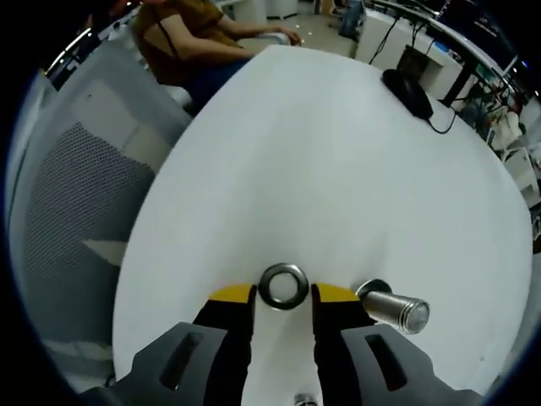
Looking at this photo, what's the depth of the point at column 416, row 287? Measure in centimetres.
11.5
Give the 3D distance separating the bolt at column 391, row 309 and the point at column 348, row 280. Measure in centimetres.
5.4
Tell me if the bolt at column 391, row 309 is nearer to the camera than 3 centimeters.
no
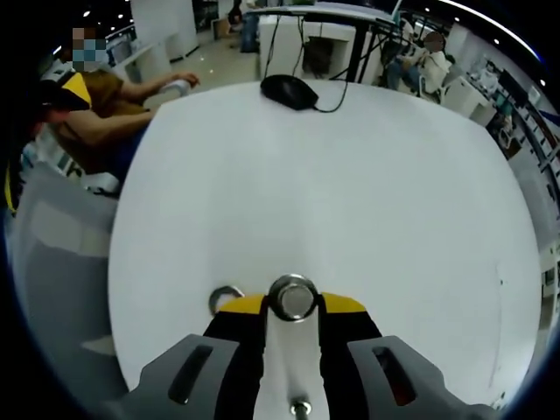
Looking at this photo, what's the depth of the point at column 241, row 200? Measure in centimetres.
18.6
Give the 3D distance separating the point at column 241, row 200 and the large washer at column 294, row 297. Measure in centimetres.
10.9
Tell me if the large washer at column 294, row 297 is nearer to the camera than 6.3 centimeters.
no
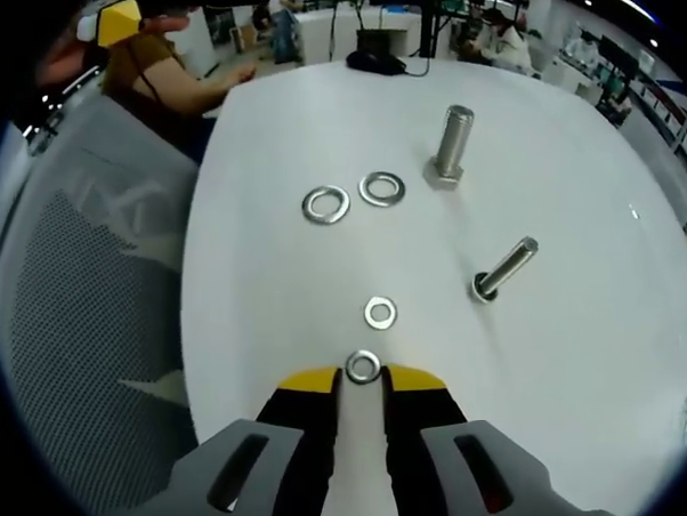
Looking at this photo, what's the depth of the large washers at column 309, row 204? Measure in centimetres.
17.8
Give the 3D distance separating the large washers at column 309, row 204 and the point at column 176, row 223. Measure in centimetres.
14.5
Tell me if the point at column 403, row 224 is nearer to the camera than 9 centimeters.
no
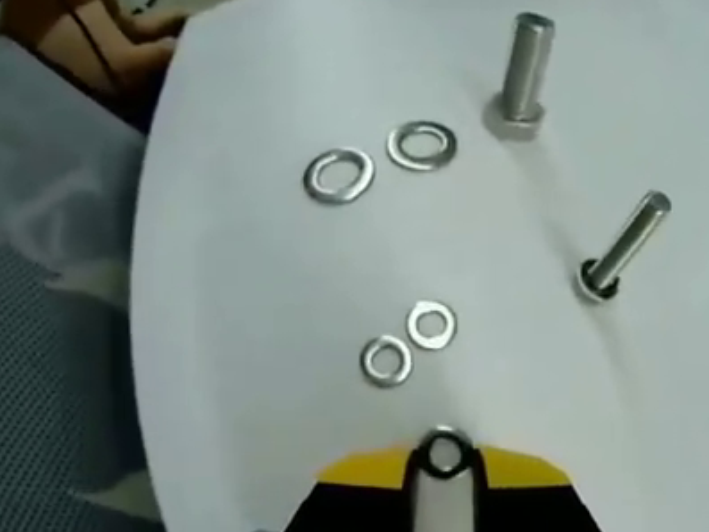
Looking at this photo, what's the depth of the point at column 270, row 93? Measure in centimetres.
23.7
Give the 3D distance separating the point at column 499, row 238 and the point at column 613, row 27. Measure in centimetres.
29.5
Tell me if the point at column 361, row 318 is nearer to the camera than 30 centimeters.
yes
